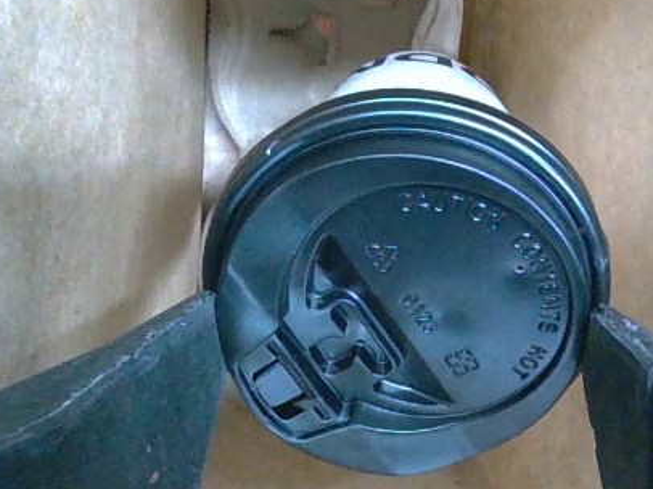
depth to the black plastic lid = 14 centimetres
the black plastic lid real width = 8 centimetres
